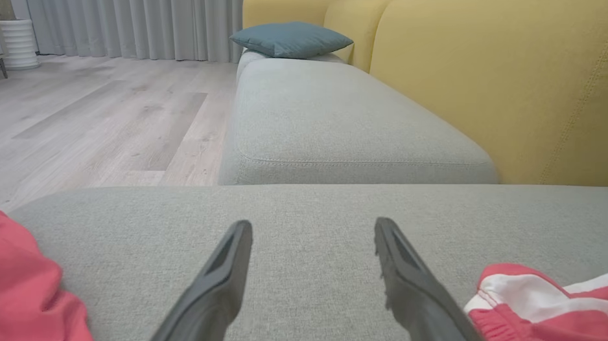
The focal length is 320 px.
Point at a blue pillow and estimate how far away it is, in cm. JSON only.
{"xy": [295, 39], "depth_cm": 151.7}
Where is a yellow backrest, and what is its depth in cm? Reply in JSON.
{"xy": [562, 68], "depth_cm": 55.1}
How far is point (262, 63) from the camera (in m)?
1.32
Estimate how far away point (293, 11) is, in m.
2.47
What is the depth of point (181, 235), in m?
0.29
